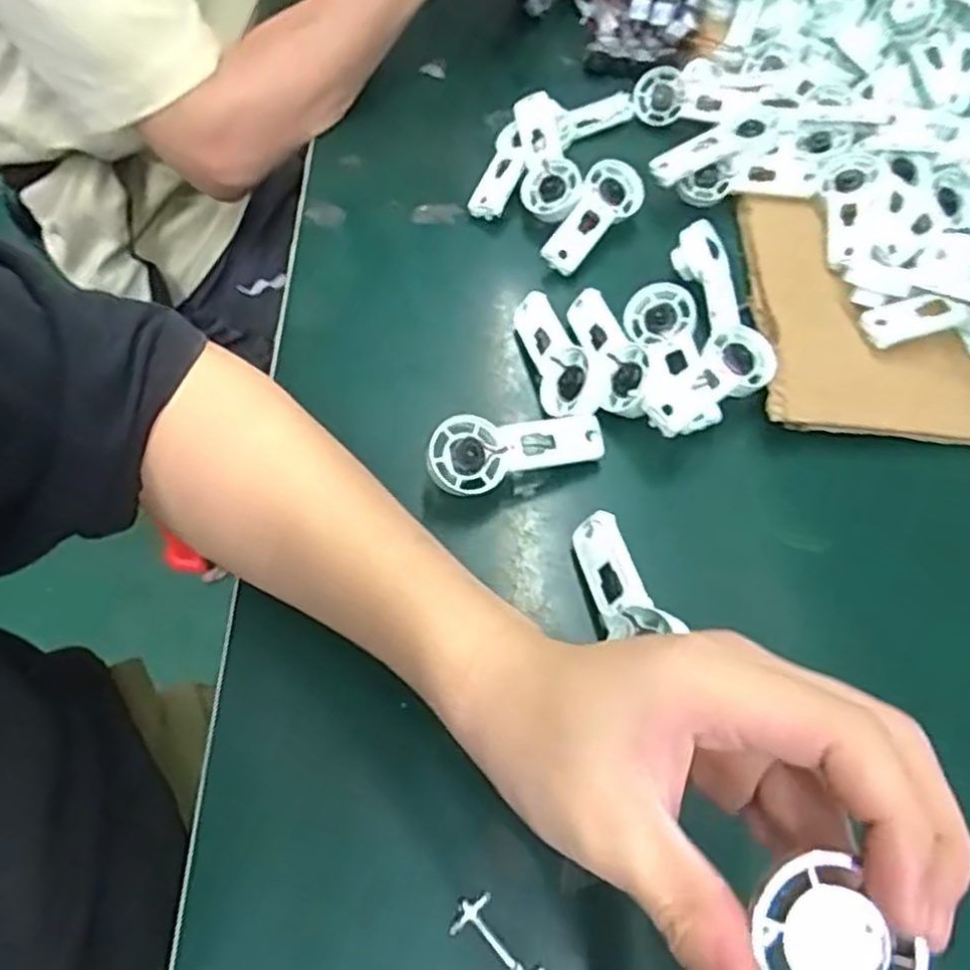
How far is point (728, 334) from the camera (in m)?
0.444
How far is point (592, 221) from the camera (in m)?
0.498
